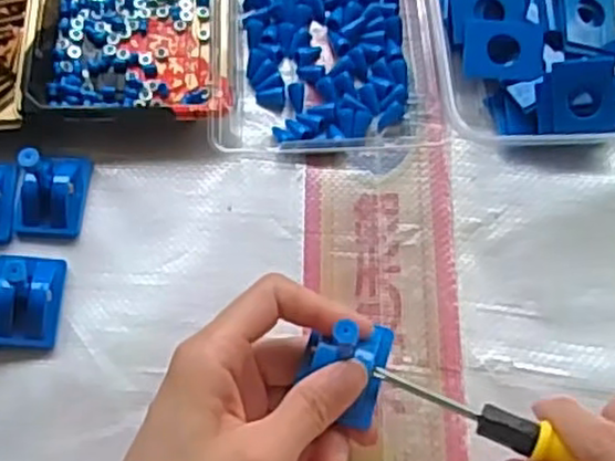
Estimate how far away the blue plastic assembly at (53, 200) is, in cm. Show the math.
Opposite edges: (34, 148), (34, 239)
Physical size ≈ 4.5 cm
Apparent size = 239 − 148 = 91 px
Focal length ≈ 780 px
Depth = focal length × physical size / apparent size = 780 × 4.5 / 91 = 38.6 cm
